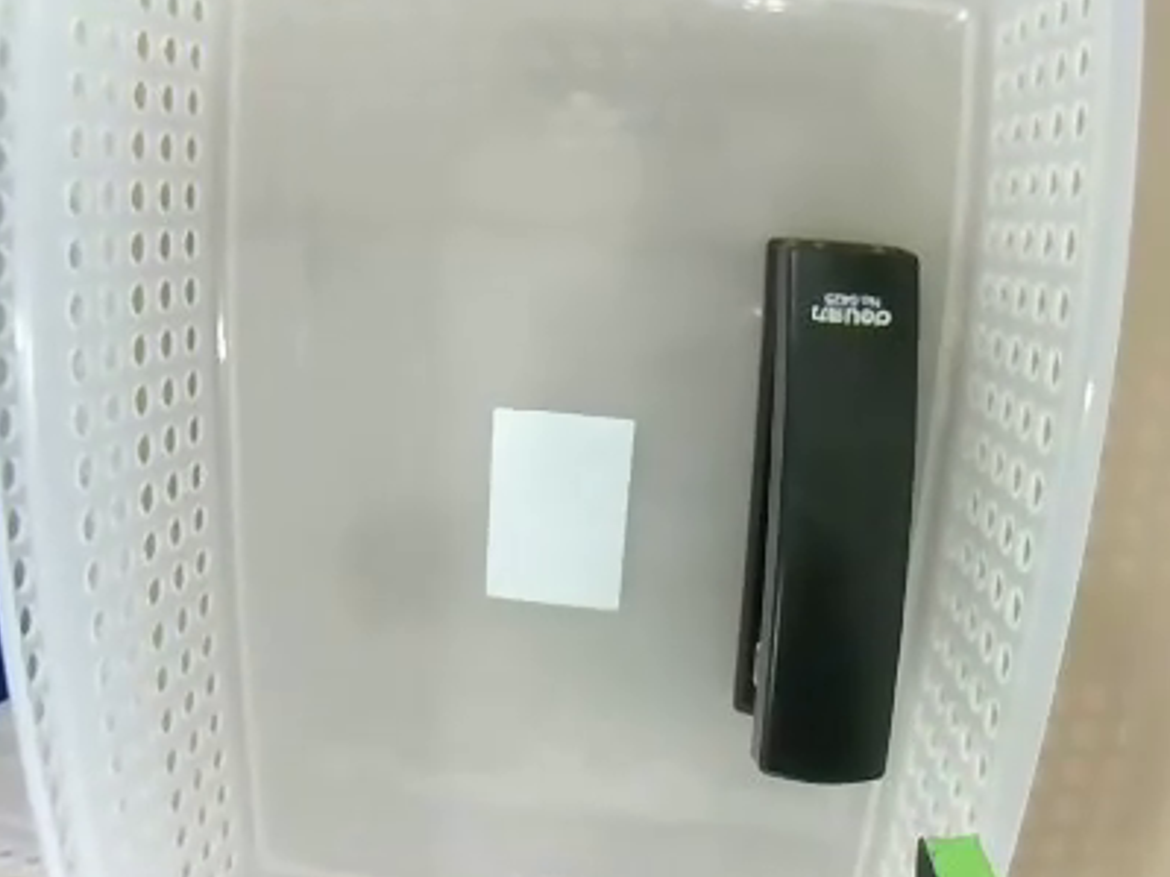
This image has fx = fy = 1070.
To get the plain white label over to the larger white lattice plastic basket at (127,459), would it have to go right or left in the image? left
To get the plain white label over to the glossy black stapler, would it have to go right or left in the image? right
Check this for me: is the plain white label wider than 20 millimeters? yes
